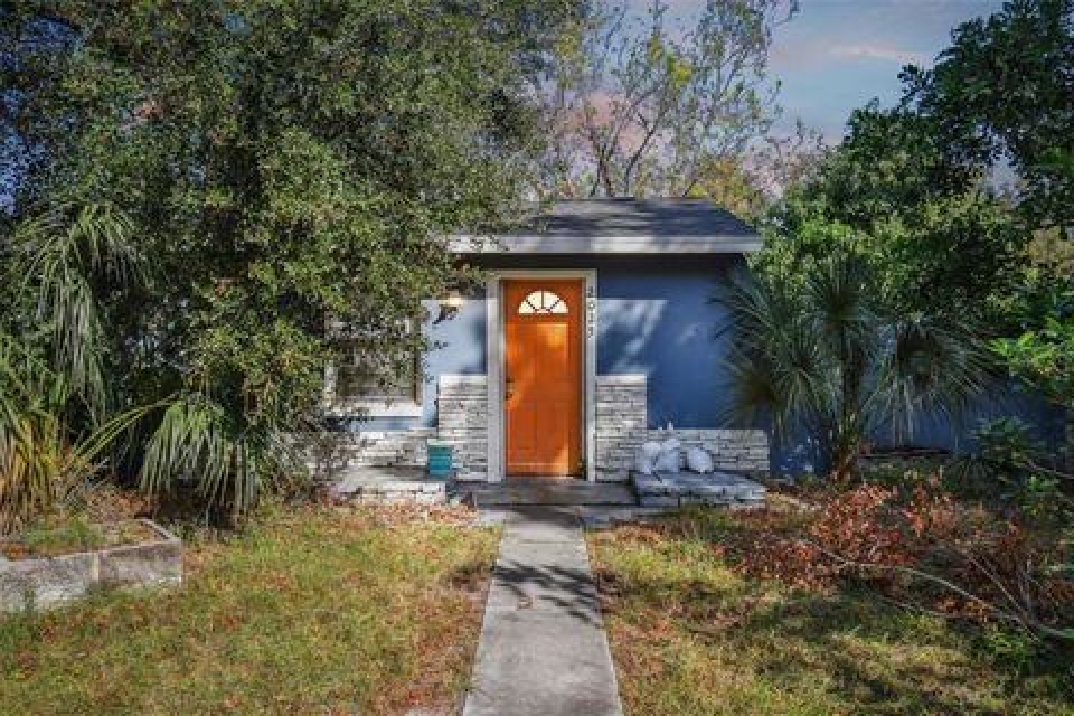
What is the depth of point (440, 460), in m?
8.648
